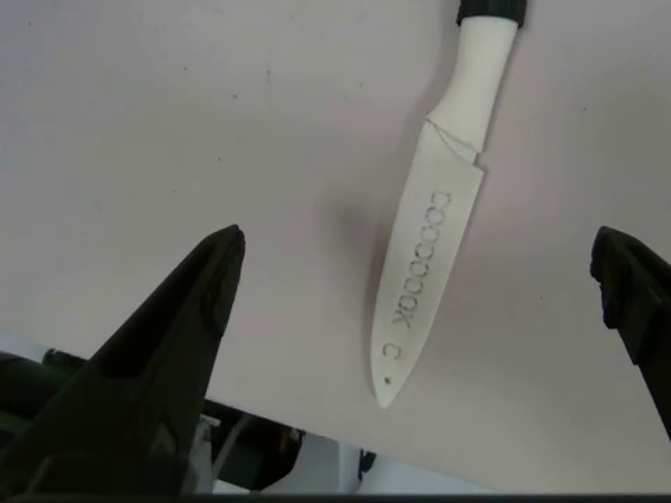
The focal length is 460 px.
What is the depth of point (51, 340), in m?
0.192
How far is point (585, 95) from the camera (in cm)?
16.1
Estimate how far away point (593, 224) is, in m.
0.172
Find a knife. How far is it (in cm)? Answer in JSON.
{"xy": [445, 175], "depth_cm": 15.5}
